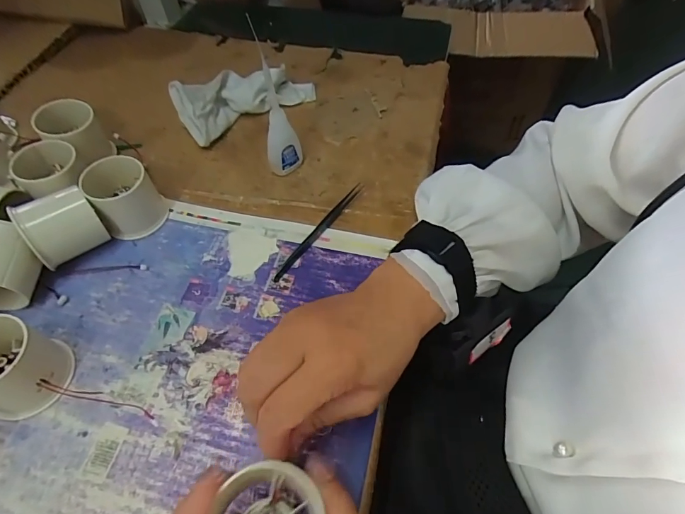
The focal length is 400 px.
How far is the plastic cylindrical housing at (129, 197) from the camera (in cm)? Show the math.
Opposite edges: (100, 159), (150, 234)
Actual size across the view ~ 7.8 cm
Size in pixels = sqrt((150 - 100)**2 + (234 - 159)**2) = 90 px
Depth = focal length * actual size / size in pixels = 400 * 7.8 / 90 = 34.7 cm
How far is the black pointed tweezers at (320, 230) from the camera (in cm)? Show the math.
Opposite edges: (360, 185), (273, 280)
Actual size across the view ~ 11.5 cm
Size in pixels = sqrt((360 - 273)**2 + (280 - 185)**2) = 129 px
Depth = focal length * actual size / size in pixels = 400 * 11.5 / 129 = 35.7 cm
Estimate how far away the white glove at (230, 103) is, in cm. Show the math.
Opposite edges: (190, 135), (312, 83)
Actual size across the view ~ 14.9 cm
Size in pixels = sqrt((312 - 190)**2 + (135 - 83)**2) = 133 px
Depth = focal length * actual size / size in pixels = 400 * 14.9 / 133 = 44.8 cm
